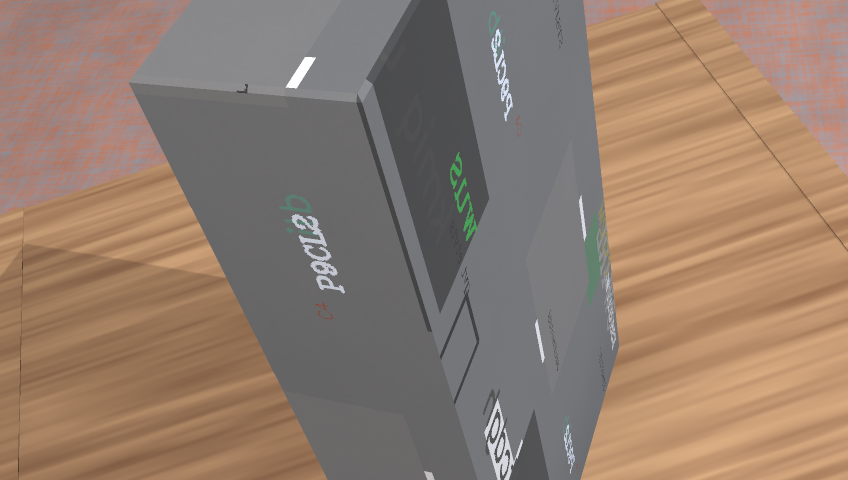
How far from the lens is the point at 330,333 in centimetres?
18.0

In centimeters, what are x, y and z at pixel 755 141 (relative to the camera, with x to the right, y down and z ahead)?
(11.3, -3.3, 36.3)

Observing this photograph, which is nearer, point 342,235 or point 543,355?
point 342,235

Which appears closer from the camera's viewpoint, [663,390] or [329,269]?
[329,269]

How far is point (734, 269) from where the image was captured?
12.91 inches

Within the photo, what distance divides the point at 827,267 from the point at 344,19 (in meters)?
0.222

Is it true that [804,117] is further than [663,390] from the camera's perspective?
Yes

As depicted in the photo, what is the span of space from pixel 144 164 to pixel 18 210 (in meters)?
0.537

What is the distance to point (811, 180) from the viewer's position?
13.62 inches

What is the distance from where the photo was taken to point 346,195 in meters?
0.151

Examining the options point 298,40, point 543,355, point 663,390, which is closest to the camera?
point 298,40

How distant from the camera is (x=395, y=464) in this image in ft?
0.685

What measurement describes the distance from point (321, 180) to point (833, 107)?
756mm

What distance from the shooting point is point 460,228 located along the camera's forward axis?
0.175 m

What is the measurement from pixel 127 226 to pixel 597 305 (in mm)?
195

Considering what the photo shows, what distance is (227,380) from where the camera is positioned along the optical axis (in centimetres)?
33.7

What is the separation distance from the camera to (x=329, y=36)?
0.145 m

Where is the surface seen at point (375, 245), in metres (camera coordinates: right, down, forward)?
(-0.007, 0.001, 0.157)

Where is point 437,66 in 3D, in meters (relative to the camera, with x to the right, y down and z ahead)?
(0.002, -0.025, 0.157)

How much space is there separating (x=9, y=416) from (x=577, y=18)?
22.8 centimetres

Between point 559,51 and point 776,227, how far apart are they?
15.0 cm

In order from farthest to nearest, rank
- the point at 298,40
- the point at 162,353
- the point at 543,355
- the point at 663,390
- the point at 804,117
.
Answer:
the point at 804,117 > the point at 162,353 > the point at 663,390 > the point at 543,355 > the point at 298,40

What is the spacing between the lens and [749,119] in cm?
37.0
